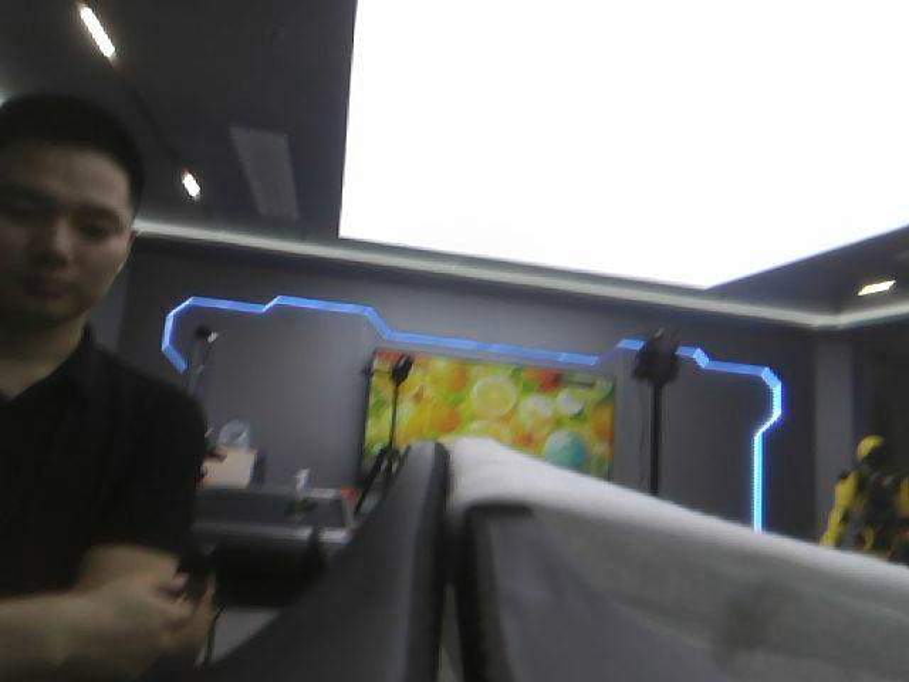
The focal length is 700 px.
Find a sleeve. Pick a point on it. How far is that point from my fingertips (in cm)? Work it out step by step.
Where the fingertips would meet: pixel (457, 490), depth ≈ 12.0 cm
Sleeve: pixel (149, 510), depth ≈ 75.0 cm
Forward = object depth - fingertip depth = 75.0 - 12.0 = 63.0 cm
Right of the fingertips ≈ -31.8 cm
Down from the fingertips ≈ 18.6 cm
Distance = √(forward² + right² + down²) = √(63.0² + (-31.8)² + 18.6²) = 73.0 cm
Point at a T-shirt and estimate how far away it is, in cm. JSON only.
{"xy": [102, 444], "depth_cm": 73.9}
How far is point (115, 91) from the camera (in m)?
2.809
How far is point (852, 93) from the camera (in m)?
2.346
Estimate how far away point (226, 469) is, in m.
3.954
